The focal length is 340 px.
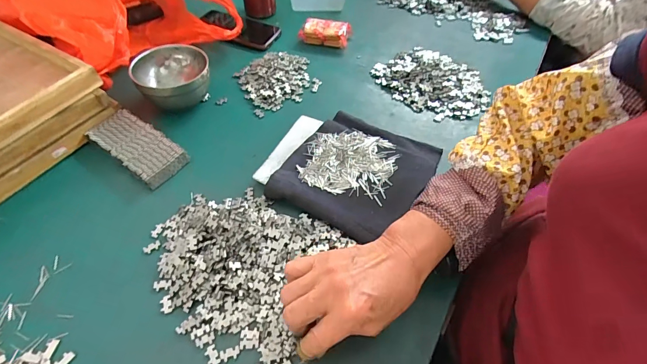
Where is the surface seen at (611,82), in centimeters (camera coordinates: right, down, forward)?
(22.6, -7.8, 26.7)

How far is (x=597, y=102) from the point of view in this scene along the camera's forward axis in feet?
0.916

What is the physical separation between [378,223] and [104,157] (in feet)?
1.231

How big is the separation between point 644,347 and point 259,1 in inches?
29.64

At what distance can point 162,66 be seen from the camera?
51.6cm

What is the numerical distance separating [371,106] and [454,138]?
0.139 metres

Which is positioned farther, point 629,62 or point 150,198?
point 150,198

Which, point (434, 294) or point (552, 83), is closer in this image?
point (552, 83)

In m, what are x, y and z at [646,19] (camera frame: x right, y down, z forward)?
(0.538, -0.271, 0.567)

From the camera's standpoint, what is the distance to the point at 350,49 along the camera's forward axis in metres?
0.624

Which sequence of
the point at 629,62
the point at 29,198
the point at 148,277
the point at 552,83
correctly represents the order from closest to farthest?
the point at 629,62 < the point at 552,83 < the point at 148,277 < the point at 29,198

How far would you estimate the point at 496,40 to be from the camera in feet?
2.154

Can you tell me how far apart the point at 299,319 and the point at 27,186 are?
0.397 metres

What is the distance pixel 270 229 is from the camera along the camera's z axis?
378 millimetres

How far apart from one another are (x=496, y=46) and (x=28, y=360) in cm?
80.9

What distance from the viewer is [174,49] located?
520 mm

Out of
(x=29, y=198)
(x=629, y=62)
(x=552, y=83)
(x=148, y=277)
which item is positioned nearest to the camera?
(x=629, y=62)

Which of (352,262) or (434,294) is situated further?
(434,294)

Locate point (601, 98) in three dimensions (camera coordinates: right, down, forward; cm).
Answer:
(22.6, -6.7, 27.6)

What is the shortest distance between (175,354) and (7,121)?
1.073 feet

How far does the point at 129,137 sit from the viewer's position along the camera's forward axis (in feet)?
1.503

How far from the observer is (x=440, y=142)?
1.611 ft

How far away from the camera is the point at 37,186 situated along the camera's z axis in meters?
0.427
